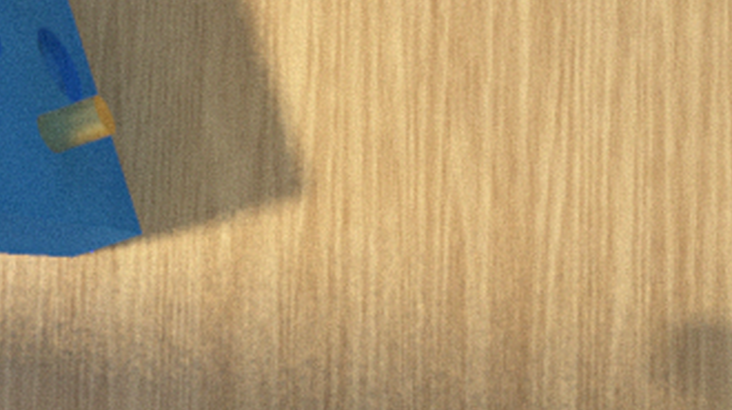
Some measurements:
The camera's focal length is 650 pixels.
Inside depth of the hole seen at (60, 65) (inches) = 0.2
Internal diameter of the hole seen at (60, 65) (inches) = 1.0
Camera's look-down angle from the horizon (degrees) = 83
